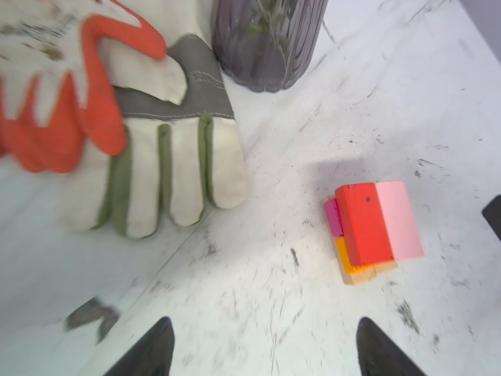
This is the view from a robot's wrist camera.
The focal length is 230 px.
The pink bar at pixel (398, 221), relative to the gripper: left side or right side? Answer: Right
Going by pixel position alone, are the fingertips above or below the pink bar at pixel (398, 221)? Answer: Below
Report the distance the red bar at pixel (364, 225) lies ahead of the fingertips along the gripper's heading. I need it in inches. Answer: Around 3.6 in
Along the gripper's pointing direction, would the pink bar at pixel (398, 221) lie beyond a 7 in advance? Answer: No
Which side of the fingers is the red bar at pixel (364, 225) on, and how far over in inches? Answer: 3.0 in right
